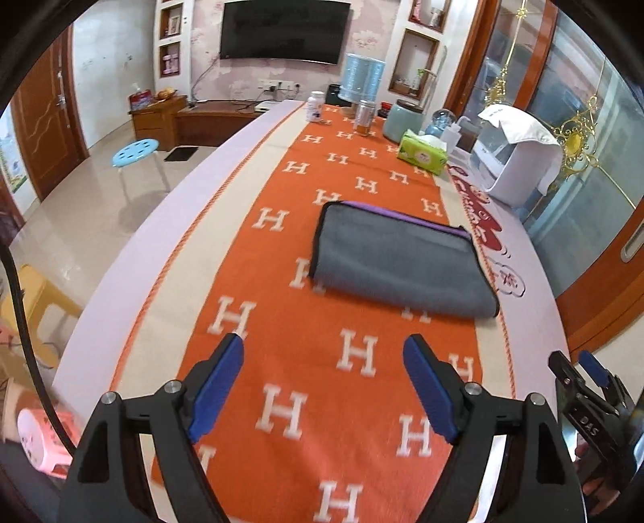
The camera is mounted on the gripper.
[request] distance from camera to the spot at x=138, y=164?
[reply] 1708 millimeters
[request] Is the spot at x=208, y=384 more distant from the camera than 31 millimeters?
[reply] yes
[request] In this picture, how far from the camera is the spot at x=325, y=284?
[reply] 304 millimeters
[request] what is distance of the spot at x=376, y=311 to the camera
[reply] 306 millimeters
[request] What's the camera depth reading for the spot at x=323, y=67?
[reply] 1591 millimeters
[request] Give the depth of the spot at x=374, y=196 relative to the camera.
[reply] 463 millimeters
